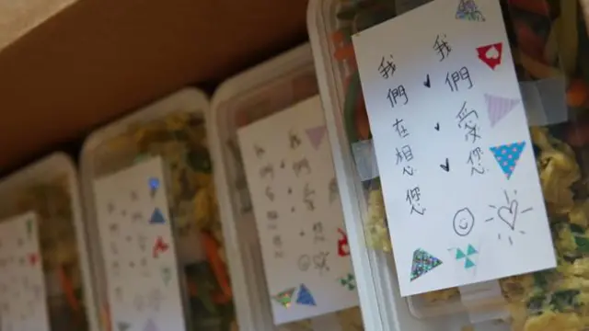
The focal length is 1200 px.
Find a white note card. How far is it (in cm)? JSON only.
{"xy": [298, 213], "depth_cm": 55.3}
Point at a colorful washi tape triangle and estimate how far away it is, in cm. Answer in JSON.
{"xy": [508, 156], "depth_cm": 43.6}
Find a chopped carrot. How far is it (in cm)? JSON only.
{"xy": [216, 263], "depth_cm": 59.3}
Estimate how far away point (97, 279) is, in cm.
63.5
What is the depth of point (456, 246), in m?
0.444
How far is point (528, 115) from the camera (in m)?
0.439
